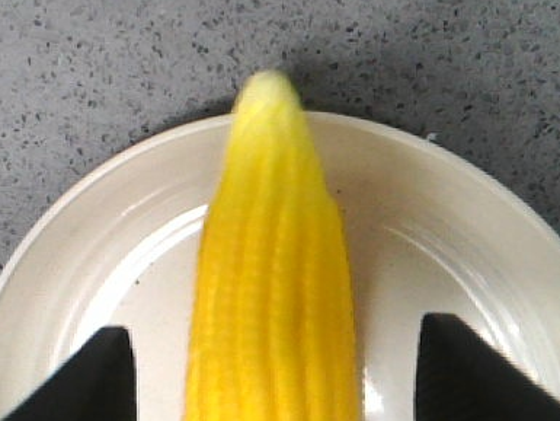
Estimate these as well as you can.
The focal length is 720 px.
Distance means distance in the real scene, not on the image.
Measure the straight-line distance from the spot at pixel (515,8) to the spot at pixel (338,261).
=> about 9.7 cm
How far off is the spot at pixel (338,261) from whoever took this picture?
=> about 18.2 cm
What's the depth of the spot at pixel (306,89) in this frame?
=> about 22.5 cm
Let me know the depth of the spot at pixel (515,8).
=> about 21.3 cm
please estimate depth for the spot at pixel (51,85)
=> about 24.0 cm
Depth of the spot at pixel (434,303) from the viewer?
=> about 21.3 cm
